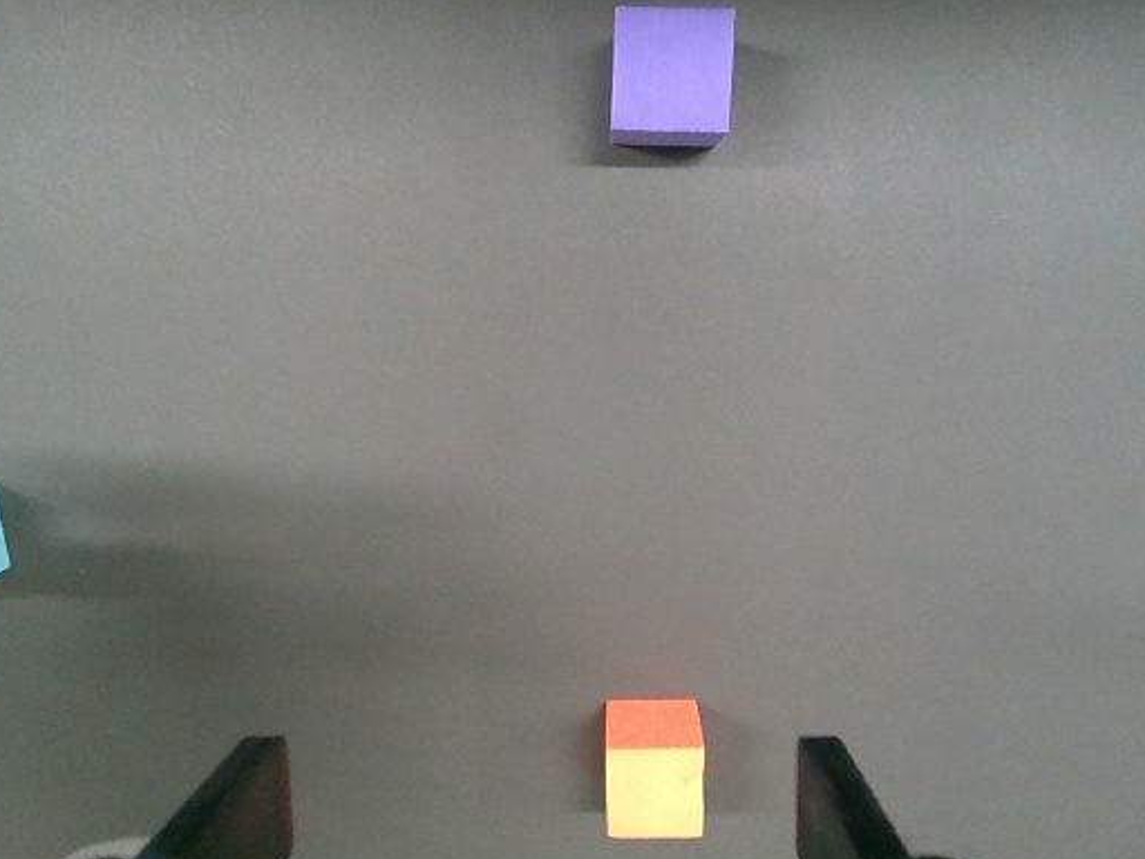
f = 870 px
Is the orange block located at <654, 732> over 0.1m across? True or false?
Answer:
False
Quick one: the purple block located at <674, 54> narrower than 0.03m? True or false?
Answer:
False
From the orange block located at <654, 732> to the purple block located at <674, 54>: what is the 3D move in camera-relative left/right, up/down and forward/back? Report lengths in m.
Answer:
0.002 to the right, then 0.380 up, then 0.104 back
